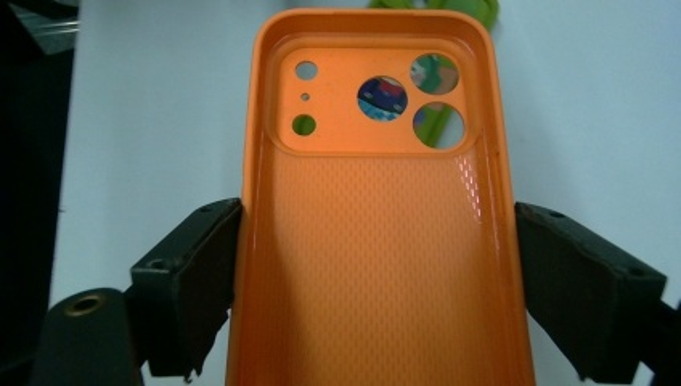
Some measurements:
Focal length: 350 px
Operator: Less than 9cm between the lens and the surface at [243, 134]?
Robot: no
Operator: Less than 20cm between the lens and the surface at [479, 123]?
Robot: yes
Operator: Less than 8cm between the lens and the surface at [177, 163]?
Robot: no
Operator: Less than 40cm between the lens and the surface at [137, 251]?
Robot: yes
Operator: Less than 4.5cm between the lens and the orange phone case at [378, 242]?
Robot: no
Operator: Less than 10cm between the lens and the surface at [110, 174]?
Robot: no
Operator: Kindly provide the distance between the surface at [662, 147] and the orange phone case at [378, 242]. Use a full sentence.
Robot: The actual distance between the surface at [662, 147] and the orange phone case at [378, 242] is close to 21.3cm.
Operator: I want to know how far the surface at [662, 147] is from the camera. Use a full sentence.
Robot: The camera sees the surface at [662, 147] at a depth of 20.1cm.
